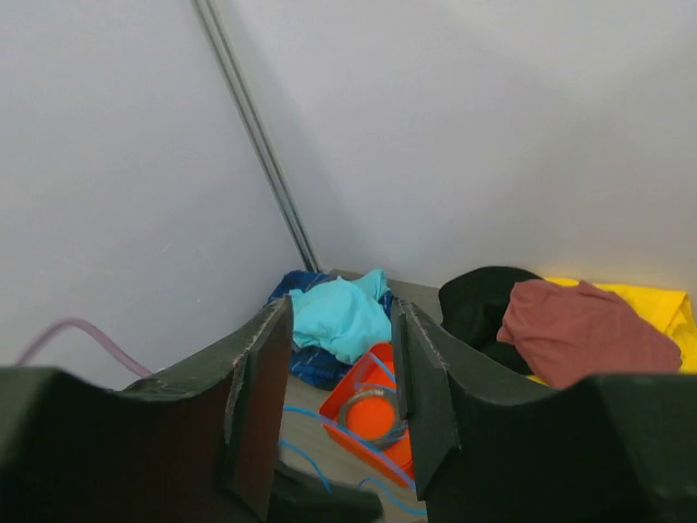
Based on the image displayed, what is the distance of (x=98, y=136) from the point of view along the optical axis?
679 millimetres

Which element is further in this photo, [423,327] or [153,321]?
[153,321]

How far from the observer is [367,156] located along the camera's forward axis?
815 mm

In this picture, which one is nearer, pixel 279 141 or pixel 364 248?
pixel 279 141

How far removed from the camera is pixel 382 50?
66.5cm

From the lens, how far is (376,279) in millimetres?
923

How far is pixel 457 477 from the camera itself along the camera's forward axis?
0.242ft

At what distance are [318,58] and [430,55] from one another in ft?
0.689

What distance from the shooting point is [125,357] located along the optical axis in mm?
763

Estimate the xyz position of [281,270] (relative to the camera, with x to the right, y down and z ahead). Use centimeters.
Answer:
(-16.9, 2.4, 105.4)

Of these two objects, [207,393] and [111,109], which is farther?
[111,109]

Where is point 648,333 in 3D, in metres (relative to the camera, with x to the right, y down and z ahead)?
(0.435, 0.106, 0.615)

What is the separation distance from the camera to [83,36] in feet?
2.109

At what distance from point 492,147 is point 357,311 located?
377 mm

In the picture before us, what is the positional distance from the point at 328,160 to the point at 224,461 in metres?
0.835

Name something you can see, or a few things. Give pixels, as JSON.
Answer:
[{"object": "grey coiled ring", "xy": [369, 409]}]

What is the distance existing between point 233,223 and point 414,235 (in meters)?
0.386

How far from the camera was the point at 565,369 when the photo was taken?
23.77 inches
